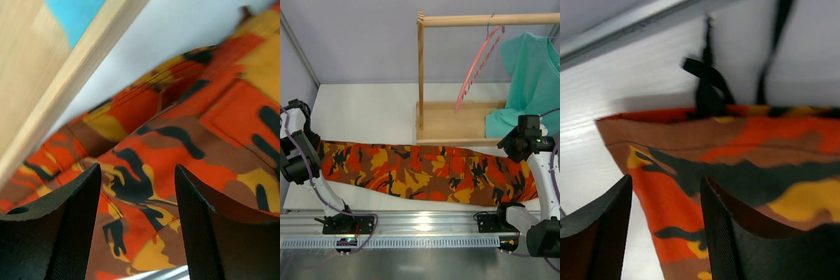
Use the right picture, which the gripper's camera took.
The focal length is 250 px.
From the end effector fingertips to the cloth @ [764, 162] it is 3 inches.
